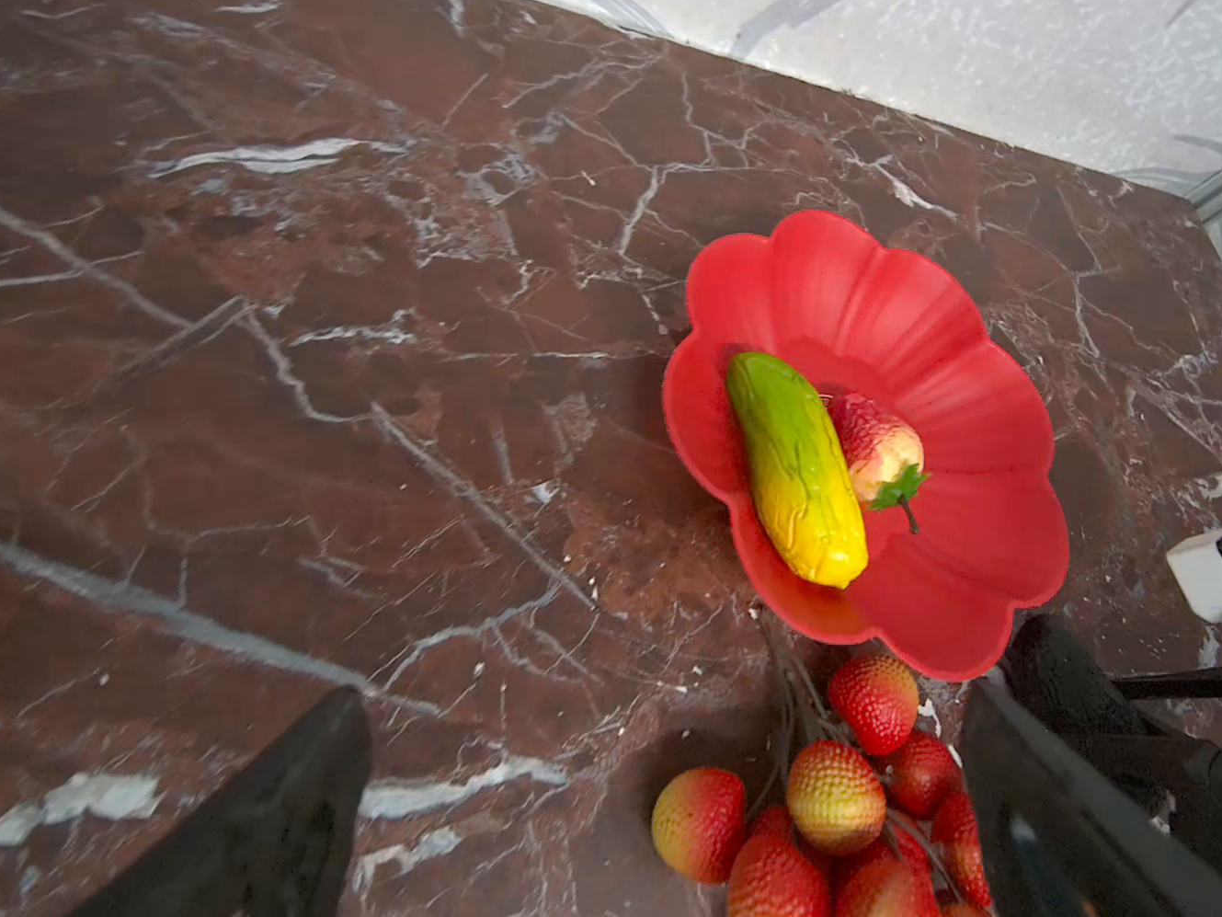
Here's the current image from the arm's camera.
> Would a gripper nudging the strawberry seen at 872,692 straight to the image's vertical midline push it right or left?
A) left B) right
A
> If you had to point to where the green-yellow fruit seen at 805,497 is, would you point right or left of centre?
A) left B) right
B
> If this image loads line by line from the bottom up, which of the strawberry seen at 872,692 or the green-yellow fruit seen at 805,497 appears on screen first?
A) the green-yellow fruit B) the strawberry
B
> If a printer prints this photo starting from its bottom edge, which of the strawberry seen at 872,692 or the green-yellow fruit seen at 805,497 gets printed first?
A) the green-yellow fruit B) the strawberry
B
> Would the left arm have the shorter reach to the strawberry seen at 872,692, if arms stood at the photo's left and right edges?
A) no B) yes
A
